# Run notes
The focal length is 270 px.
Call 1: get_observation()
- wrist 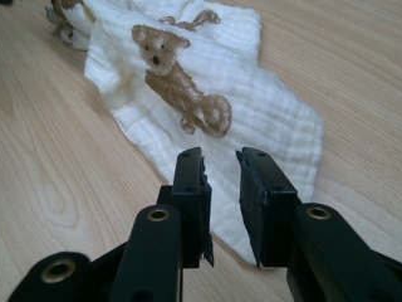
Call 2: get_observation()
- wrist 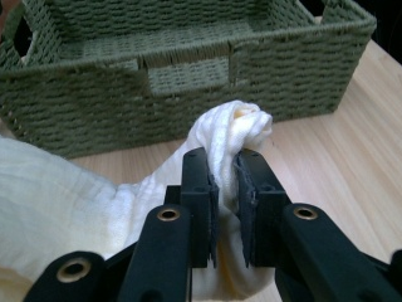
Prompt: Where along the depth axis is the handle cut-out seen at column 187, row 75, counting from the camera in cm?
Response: Roughly 41 cm

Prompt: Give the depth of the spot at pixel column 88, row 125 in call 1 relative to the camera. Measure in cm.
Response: Roughly 20 cm

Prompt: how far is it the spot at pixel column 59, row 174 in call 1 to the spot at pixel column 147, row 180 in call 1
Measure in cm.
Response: Roughly 6 cm

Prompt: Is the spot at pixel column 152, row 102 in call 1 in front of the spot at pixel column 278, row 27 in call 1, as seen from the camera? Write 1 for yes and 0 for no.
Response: 1

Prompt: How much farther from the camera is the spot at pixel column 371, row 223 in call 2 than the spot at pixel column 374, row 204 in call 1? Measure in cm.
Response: 12 cm

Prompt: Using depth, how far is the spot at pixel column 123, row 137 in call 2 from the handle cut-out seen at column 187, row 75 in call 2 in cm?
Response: Roughly 15 cm

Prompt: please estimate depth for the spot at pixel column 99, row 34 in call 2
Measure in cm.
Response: Roughly 46 cm

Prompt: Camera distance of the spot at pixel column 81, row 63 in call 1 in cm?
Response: Roughly 24 cm

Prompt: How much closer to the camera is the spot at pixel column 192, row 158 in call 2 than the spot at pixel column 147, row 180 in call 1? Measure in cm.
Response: 8 cm

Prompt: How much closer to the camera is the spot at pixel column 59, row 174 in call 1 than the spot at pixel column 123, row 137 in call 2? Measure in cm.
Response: 13 cm

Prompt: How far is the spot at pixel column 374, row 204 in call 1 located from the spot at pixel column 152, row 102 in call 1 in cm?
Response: Roughly 15 cm

